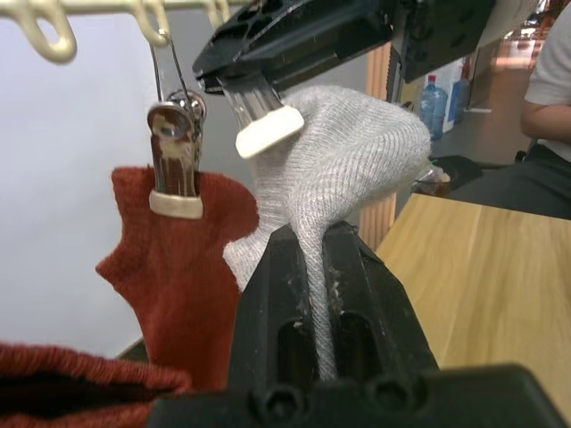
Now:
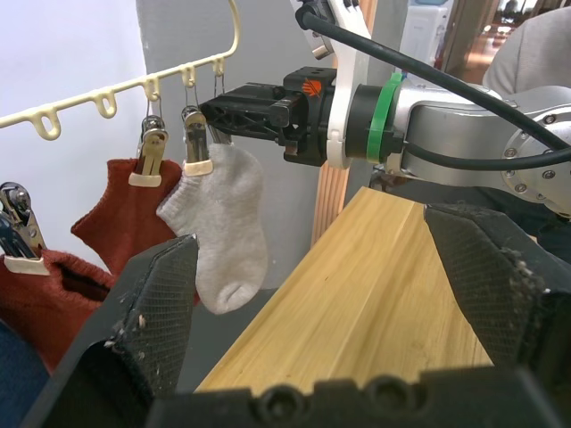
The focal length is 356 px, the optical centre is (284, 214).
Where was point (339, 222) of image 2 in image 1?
[393, 236]
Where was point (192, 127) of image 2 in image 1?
moved
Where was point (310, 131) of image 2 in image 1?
moved
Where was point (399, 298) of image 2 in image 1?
[493, 329]
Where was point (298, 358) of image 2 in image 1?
hidden
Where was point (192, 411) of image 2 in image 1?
on the gripper
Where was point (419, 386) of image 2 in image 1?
on the gripper
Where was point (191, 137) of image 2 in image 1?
moved
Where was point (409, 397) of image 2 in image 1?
on the gripper
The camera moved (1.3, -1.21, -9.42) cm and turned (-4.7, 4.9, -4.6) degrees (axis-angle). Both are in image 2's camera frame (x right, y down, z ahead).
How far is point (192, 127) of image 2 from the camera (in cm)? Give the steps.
In image 1: it moved, so can't triangulate
Estimated depth ≈ 22.6 cm
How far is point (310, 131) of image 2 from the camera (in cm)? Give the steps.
In image 1: it moved, so can't triangulate
Estimated depth ≈ 23.0 cm
